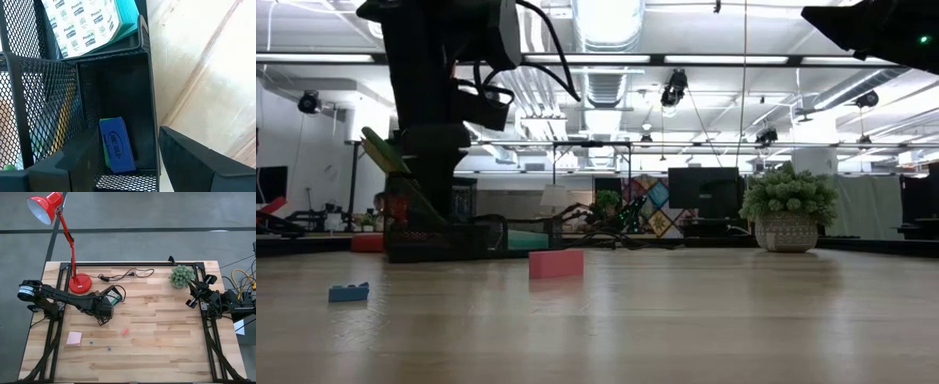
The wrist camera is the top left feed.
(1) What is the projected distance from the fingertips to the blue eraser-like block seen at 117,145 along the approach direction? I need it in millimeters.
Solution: 37 mm.
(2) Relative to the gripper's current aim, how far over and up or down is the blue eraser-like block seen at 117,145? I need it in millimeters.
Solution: 6 mm left, then 33 mm down.
